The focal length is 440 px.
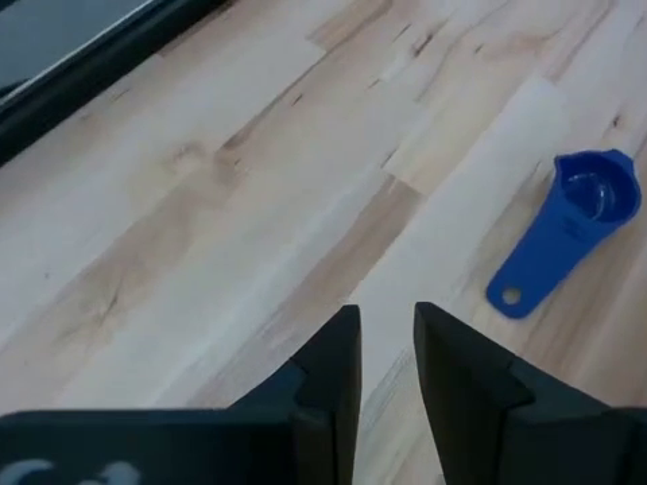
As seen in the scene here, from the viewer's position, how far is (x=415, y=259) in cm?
27.1

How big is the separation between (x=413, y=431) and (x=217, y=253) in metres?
0.152

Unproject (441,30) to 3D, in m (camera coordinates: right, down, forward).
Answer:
(0.096, -0.172, 0.350)

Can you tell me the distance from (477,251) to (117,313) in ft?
0.720

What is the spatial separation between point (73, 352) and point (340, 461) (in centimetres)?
23.3

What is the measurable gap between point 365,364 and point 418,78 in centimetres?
21.6

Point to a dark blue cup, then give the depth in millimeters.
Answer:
[572, 222], 258 millimeters

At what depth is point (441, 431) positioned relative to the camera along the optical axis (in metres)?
0.083

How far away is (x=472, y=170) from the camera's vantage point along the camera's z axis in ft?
0.974

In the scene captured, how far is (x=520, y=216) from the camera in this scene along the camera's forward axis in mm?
283

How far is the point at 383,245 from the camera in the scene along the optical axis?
0.898ft

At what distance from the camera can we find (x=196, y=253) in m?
0.270

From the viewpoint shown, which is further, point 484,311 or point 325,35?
point 325,35

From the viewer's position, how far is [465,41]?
34.6 centimetres

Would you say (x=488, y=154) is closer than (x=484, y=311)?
No

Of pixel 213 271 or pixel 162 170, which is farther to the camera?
pixel 162 170

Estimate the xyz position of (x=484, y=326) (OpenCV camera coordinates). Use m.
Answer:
(0.096, 0.050, 0.254)

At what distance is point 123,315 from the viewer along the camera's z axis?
0.835ft
